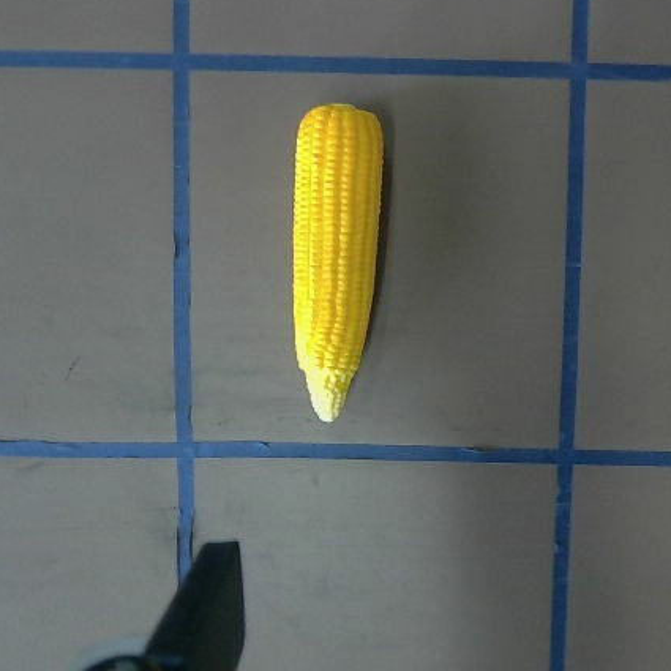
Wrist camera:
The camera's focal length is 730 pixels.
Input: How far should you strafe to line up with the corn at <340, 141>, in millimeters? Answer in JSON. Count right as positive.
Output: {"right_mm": -47}
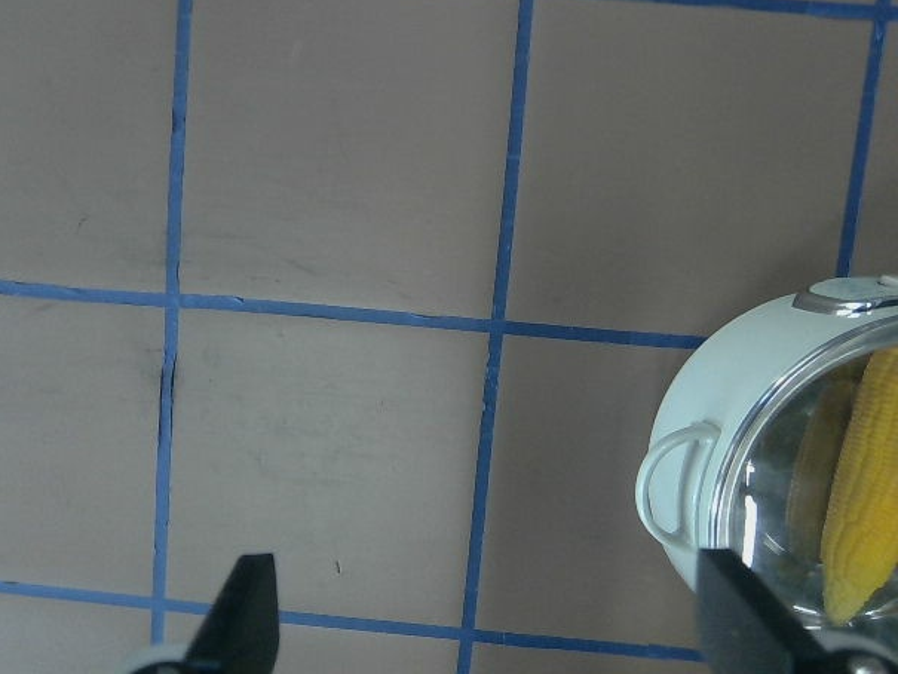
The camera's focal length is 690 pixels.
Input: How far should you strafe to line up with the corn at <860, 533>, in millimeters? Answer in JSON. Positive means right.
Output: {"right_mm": 252}
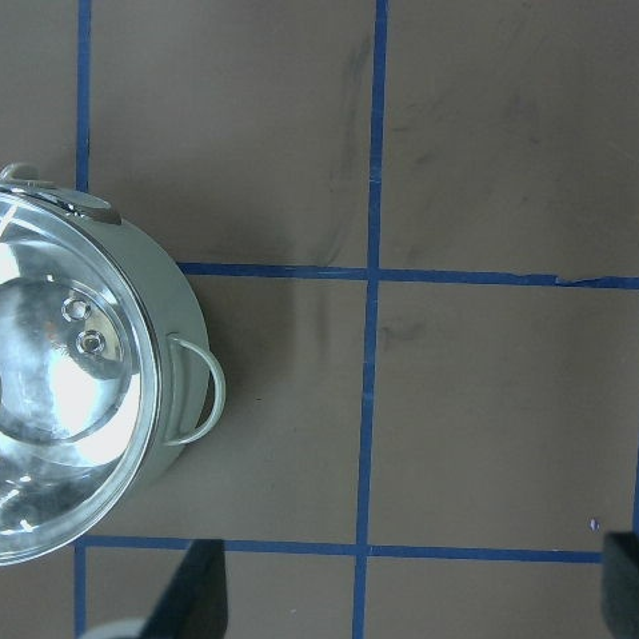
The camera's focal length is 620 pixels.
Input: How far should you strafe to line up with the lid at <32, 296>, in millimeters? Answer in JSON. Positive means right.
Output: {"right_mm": -262}
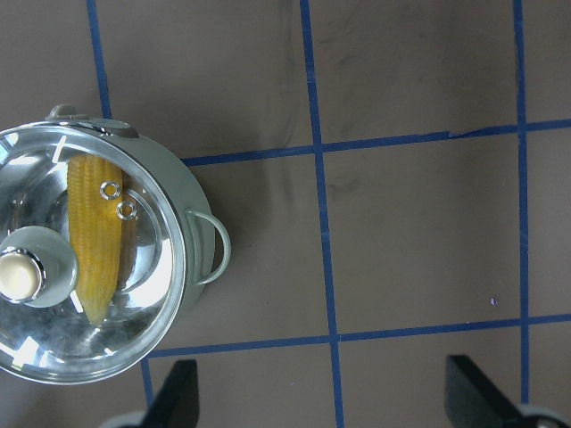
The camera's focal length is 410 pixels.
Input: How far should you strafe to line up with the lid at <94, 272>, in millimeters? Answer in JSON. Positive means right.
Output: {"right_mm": -209}
